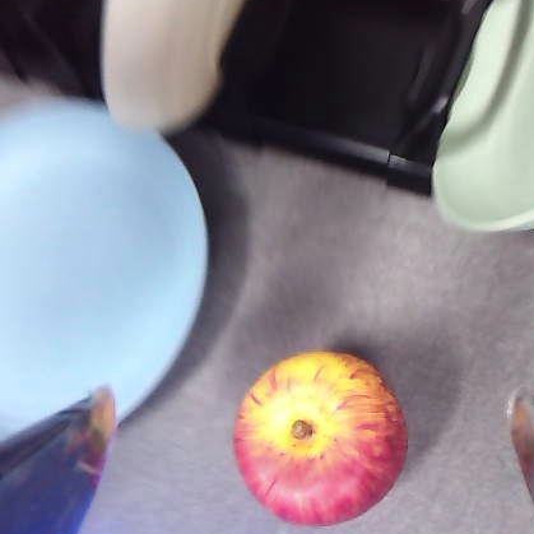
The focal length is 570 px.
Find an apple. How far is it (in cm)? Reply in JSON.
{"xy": [321, 435], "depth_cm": 22.1}
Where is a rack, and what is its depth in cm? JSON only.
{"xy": [337, 86], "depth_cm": 32.0}
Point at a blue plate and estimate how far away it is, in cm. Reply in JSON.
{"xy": [40, 265], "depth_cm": 33.4}
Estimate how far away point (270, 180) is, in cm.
32.1
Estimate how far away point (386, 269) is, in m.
0.295
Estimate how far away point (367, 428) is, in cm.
21.6
